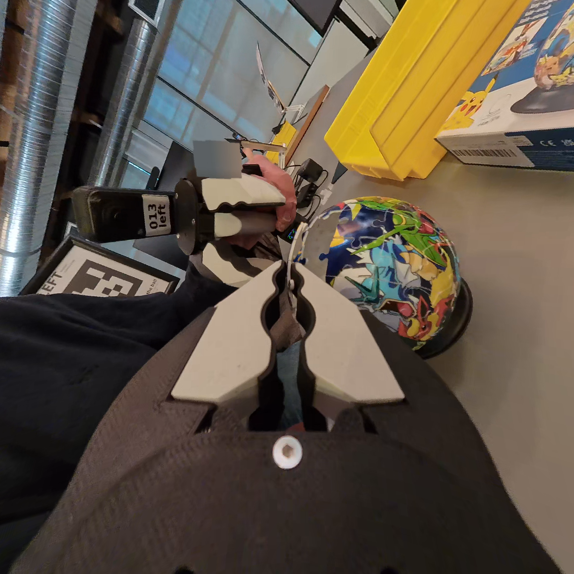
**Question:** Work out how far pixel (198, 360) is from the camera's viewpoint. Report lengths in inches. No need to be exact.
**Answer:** About 3 in.

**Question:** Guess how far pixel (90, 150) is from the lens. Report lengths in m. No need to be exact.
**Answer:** Roughly 3.92 m from the viewpoint.

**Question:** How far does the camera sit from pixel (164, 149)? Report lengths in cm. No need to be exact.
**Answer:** I'd estimate 412 cm.

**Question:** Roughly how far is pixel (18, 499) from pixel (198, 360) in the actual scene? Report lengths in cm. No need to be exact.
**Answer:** Roughly 29 cm.

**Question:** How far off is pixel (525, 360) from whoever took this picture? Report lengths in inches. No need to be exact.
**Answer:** Pixel (525, 360) sits about 6 in away.

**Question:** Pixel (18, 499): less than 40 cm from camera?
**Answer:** yes

